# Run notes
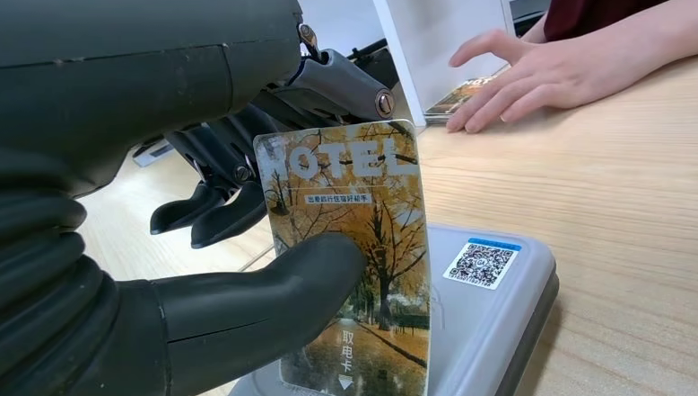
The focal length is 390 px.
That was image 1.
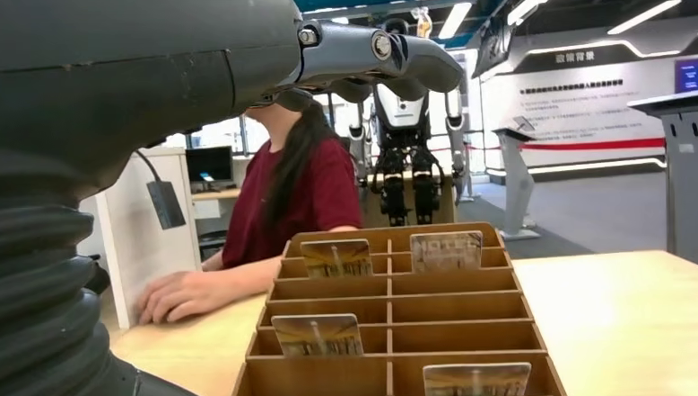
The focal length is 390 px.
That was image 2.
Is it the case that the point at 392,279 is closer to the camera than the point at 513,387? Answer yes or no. No
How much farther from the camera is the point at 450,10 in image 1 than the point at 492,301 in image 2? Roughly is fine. 10cm
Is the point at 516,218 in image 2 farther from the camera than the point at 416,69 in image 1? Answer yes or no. Yes
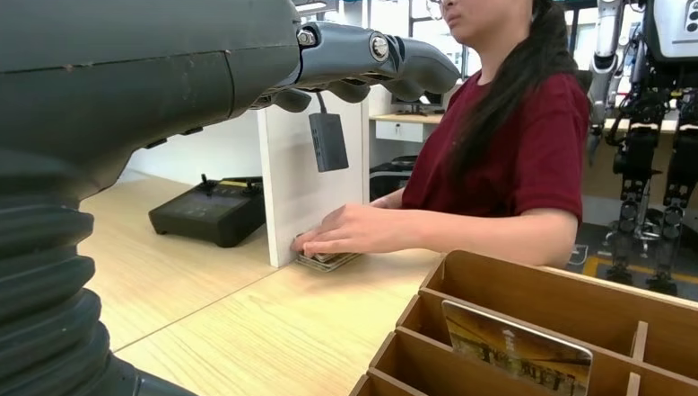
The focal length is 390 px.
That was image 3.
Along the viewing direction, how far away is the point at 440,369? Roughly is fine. 19cm
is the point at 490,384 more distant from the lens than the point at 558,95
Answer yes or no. No
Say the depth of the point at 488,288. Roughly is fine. 21cm
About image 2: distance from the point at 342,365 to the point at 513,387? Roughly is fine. 10cm
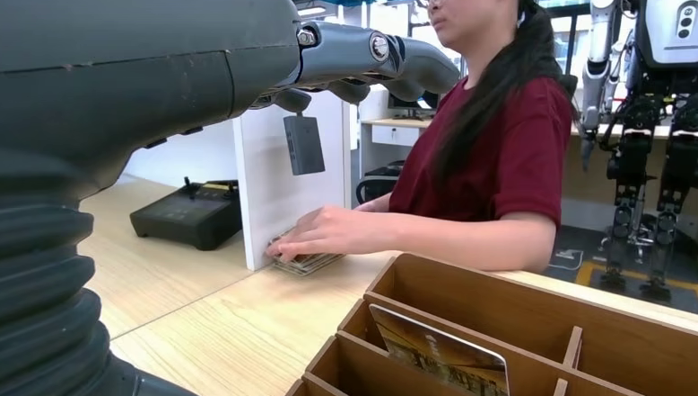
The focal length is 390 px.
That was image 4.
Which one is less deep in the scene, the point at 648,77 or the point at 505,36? The point at 505,36
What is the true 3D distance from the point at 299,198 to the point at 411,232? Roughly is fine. 17cm
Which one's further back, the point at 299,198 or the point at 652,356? The point at 299,198
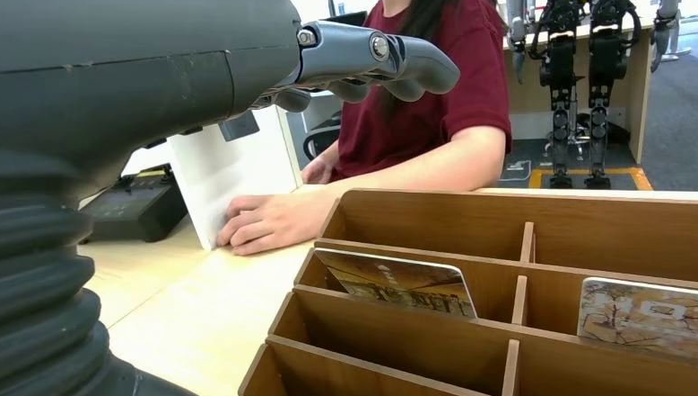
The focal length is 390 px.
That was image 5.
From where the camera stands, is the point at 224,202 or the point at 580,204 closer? The point at 580,204
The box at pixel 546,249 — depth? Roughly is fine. 17cm
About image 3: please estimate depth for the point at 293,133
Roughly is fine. 49cm
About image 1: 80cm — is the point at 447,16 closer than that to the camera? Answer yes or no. Yes
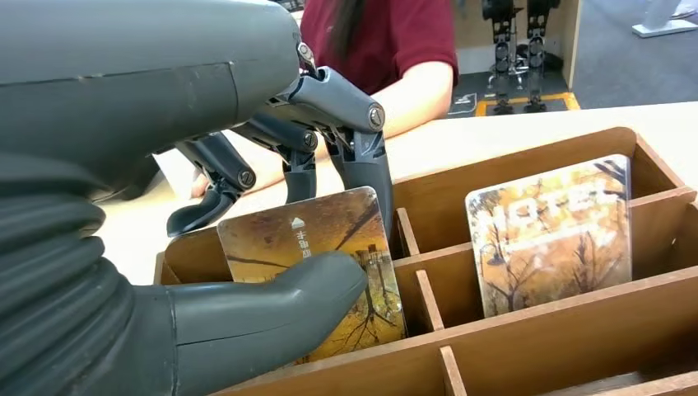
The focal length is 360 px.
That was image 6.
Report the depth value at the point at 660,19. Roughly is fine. 253cm
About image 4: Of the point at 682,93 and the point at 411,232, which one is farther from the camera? The point at 682,93
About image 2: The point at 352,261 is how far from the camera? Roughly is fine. 31cm
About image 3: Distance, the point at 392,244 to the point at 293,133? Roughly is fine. 19cm
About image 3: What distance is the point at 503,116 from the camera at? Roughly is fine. 65cm
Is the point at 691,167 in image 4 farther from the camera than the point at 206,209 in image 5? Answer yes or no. Yes
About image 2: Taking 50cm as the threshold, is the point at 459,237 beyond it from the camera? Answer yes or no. No
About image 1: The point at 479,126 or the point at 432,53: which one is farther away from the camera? The point at 432,53
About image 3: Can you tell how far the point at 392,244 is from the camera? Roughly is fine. 48cm
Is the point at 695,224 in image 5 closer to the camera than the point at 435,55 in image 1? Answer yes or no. Yes
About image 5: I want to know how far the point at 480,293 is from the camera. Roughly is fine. 16cm
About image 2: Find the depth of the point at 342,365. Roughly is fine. 25cm
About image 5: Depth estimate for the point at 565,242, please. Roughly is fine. 16cm
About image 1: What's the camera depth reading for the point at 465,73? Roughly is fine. 40cm
